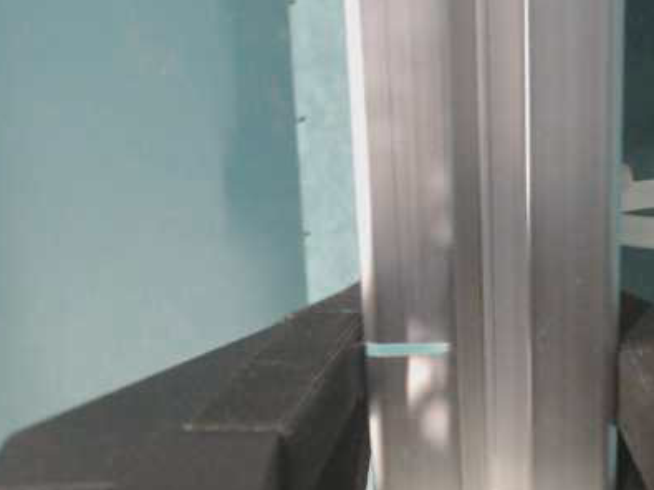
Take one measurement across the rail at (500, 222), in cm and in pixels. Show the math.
Actual size ~ 2.8 cm
Edge pixels: (360, 222), (616, 222)
Size in pixels = 616 - 360 = 256 px
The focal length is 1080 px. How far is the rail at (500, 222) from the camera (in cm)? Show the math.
Depth = focal length * actual size / size in pixels = 1080 * 2.8 / 256 = 11.8 cm
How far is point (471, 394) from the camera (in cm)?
12.4
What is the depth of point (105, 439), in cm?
8.9
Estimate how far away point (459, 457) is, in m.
0.126
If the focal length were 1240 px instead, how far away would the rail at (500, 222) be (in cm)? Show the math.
Depth = focal length * actual size / size in pixels = 1240 * 2.8 / 256 = 13.6 cm
